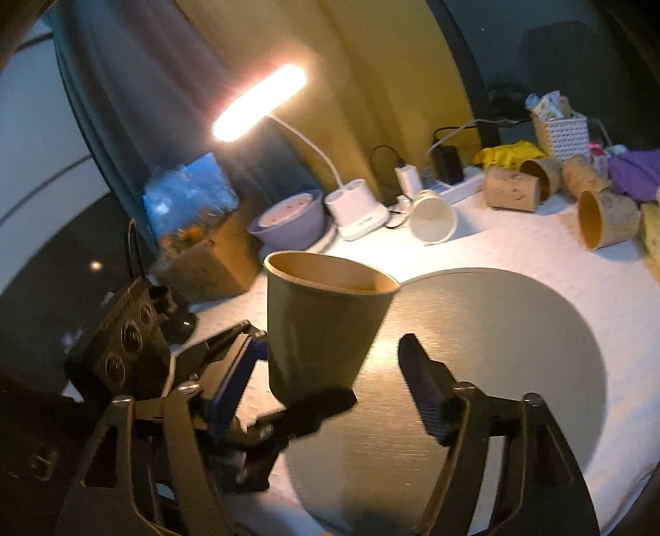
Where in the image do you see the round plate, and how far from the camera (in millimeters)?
(516,330), 185 millimeters

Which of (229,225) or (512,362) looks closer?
(512,362)

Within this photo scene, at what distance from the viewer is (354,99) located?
388 mm

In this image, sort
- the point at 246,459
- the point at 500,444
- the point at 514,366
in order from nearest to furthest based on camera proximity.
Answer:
the point at 246,459, the point at 500,444, the point at 514,366

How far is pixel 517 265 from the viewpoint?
0.790ft

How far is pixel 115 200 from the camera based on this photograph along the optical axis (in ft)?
1.566

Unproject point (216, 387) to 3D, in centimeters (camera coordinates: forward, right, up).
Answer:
(7.5, -3.8, -4.0)

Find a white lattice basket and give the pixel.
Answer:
(563, 136)

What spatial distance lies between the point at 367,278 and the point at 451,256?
22.0 cm

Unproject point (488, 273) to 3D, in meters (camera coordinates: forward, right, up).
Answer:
(0.255, 0.189, -0.004)

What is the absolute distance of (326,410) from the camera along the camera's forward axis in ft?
0.378

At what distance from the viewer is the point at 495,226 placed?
1.017 ft

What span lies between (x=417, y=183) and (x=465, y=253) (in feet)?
0.561

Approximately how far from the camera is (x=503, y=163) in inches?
13.06

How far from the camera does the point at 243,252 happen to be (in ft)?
1.646

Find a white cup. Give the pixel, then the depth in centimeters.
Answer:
[433, 216], 34.3 centimeters

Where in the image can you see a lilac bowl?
(289, 216)

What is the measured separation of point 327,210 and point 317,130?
173 mm

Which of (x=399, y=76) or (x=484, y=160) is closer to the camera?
(x=399, y=76)

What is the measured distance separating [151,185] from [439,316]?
669 mm

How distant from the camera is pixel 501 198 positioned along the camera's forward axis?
0.302m

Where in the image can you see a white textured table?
[557,247]
